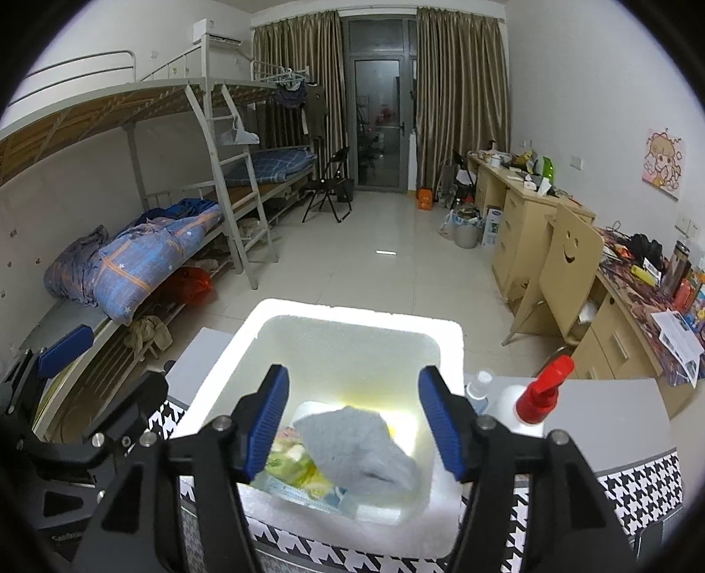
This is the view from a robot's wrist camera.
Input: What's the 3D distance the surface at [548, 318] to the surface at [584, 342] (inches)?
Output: 25.4
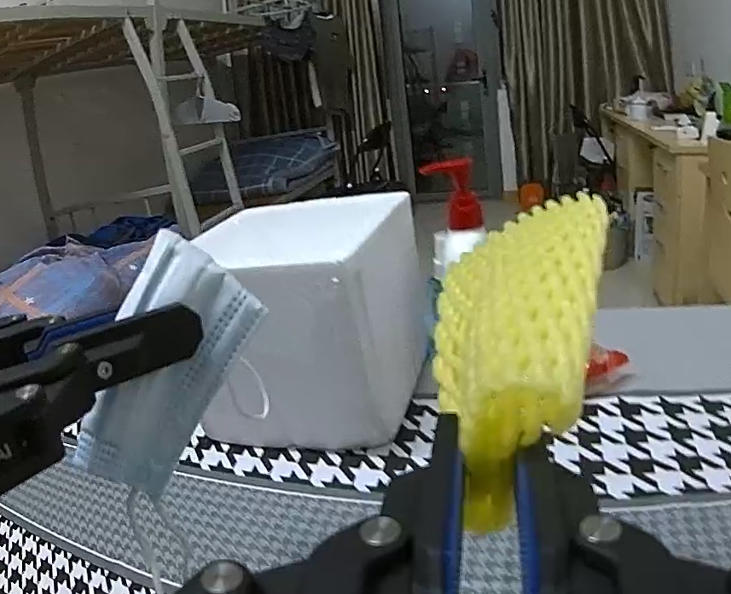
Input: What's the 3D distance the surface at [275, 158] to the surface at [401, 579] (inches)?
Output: 143.3
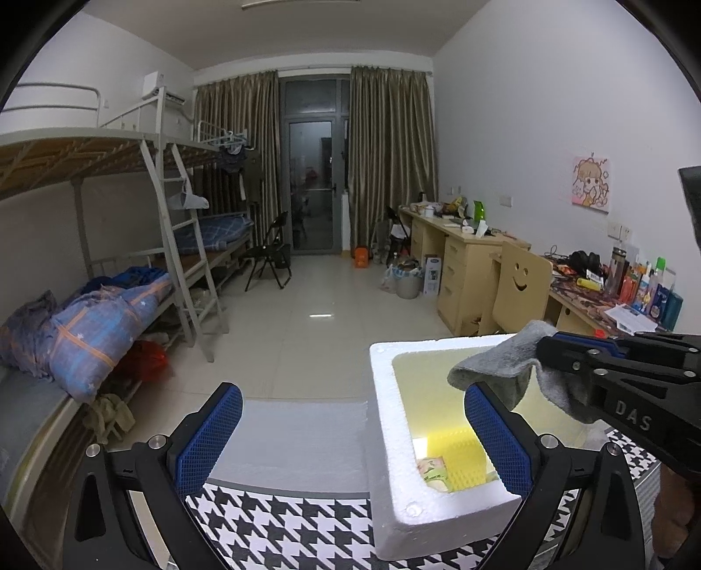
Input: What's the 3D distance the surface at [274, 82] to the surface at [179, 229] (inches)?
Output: 90.8
